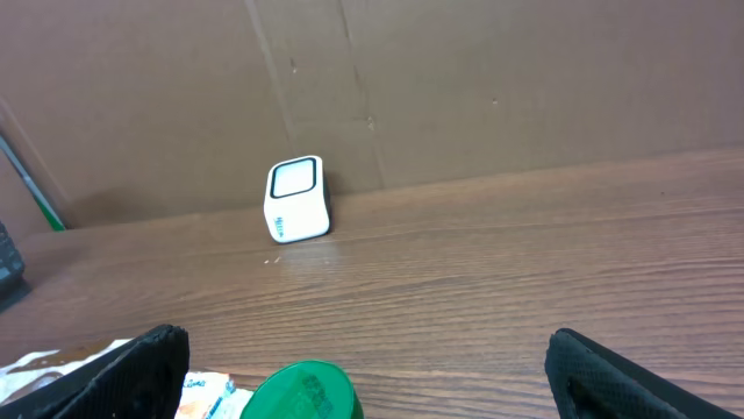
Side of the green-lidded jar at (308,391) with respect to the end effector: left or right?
Easy: left.
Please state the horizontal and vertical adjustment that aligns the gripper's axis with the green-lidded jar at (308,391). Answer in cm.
Shift 3 cm left and 10 cm down.
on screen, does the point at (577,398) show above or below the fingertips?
The point at (577,398) appears below the fingertips in the image.
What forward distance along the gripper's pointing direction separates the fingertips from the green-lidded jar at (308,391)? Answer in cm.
7 cm in the pointing direction.
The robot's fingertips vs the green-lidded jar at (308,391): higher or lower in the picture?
In the picture, the robot's fingertips appear higher than the green-lidded jar at (308,391).
